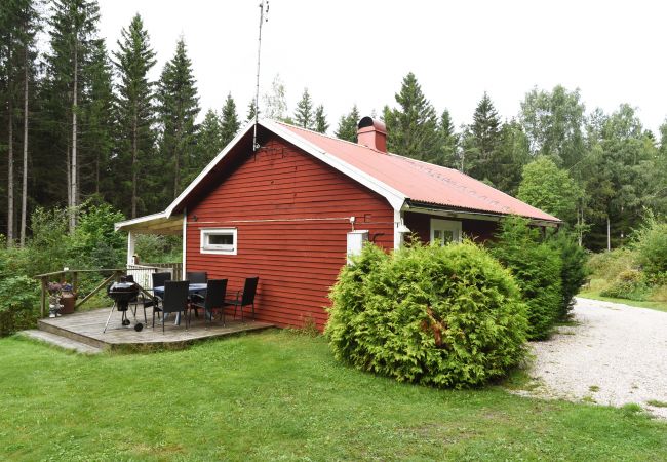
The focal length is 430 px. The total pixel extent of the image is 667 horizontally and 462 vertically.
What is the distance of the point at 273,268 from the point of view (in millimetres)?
9188

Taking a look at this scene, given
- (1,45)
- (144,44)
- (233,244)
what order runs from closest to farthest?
(233,244), (1,45), (144,44)

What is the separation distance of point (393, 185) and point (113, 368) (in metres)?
5.17

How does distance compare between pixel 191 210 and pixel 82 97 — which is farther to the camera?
pixel 82 97

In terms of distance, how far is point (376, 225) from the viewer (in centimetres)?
748

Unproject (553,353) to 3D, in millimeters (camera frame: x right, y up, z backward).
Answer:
(3664, -2041, -7078)

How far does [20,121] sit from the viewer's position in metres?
21.9

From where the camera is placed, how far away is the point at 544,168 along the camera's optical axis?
3045 centimetres

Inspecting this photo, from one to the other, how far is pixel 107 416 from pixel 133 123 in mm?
26170

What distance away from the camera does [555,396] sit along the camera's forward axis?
502 cm

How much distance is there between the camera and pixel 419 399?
4.88 meters

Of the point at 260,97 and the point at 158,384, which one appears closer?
the point at 158,384

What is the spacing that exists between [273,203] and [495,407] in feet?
20.1

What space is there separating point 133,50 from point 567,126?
107ft

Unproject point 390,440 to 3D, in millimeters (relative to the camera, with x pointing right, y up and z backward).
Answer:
(501, -1847, -3742)

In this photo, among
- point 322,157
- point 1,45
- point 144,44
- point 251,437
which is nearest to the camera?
point 251,437

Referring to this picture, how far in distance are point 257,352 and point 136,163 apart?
22.9 metres

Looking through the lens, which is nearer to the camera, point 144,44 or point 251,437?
point 251,437

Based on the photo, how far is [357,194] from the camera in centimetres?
778

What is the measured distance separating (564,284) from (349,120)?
32746mm

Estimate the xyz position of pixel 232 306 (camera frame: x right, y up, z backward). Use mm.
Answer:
(-2349, -1753, -9883)

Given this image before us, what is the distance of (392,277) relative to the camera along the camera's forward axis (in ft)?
19.2

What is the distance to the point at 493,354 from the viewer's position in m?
5.36
